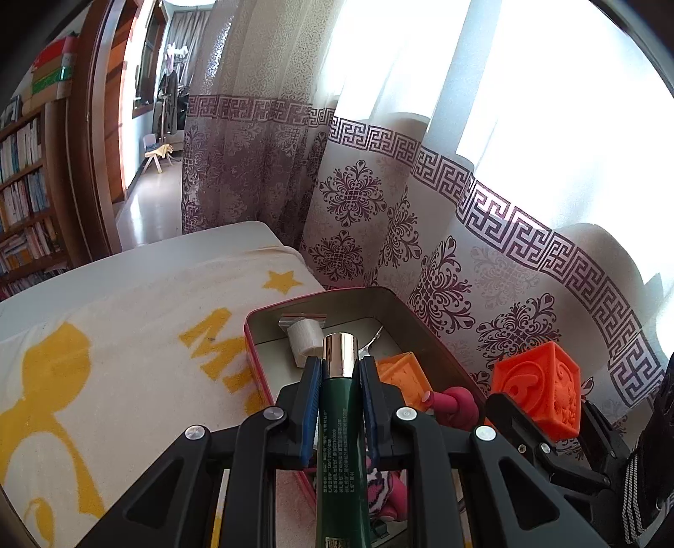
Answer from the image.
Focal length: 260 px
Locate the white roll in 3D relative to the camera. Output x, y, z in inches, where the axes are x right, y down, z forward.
(-1.5, 1.6, 10.0)
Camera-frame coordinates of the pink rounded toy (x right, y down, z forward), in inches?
(4.1, 3.9, 8.0)
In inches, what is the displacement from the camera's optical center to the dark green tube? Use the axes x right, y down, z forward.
(0.0, 2.2, 3.4)
